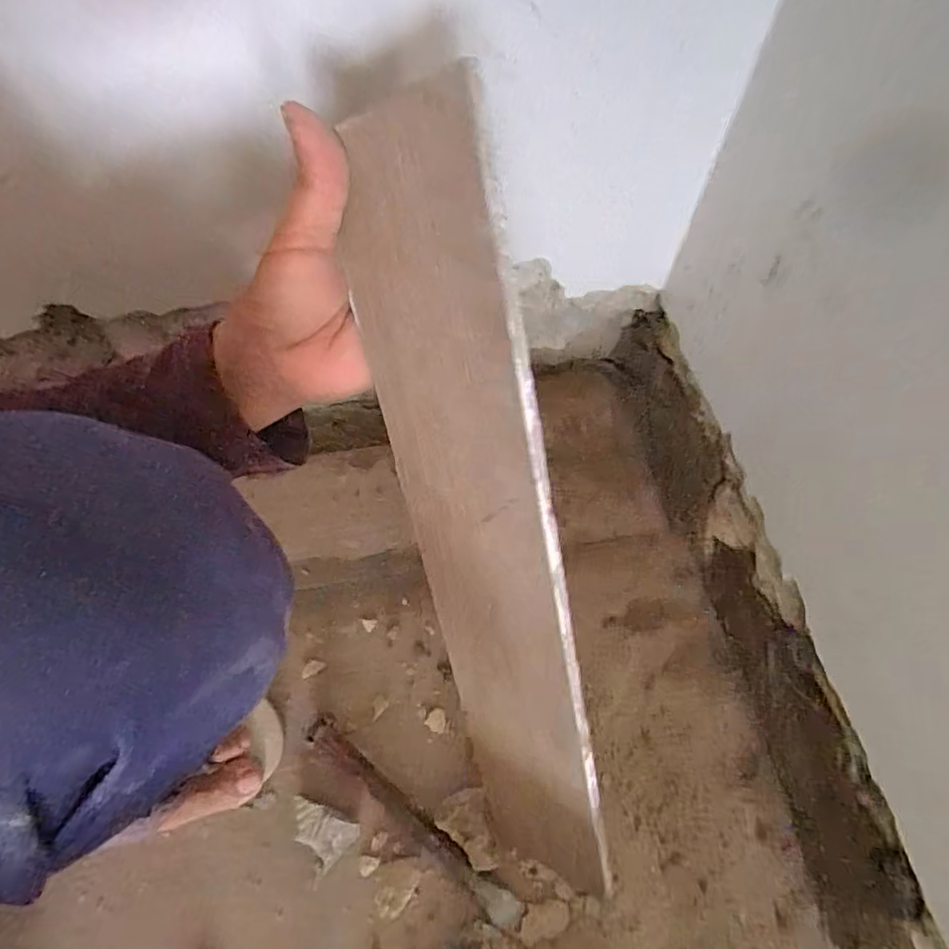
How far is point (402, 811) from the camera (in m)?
0.403
